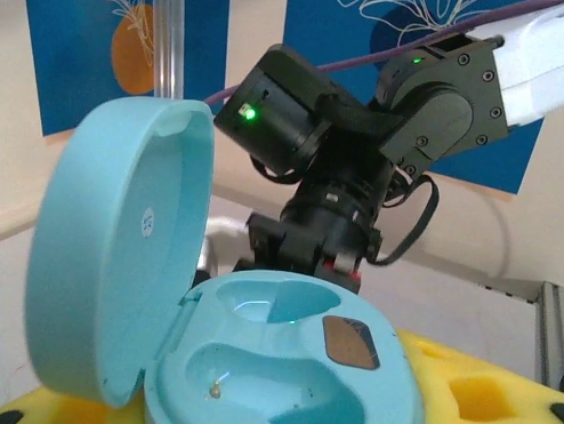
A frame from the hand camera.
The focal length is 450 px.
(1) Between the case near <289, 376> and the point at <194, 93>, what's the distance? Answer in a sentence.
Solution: The direct distance between the case near <289, 376> and the point at <194, 93> works out to 864 mm.
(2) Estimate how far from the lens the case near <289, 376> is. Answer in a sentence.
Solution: The camera is separated from the case near <289, 376> by 68 mm.
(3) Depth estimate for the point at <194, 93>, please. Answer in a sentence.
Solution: The z-distance from the camera to the point at <194, 93> is 874 mm.
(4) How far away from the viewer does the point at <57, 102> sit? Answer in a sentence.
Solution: From where the picture was taken, the point at <57, 102> is about 682 mm away.
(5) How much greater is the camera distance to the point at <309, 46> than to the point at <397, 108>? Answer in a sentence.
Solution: The difference in camera distance, the point at <309, 46> minus the point at <397, 108>, is 474 mm.
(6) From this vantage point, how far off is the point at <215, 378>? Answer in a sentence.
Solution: From where the picture was taken, the point at <215, 378> is about 68 mm away.
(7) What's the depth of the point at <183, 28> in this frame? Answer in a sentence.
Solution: The camera is separated from the point at <183, 28> by 828 mm.
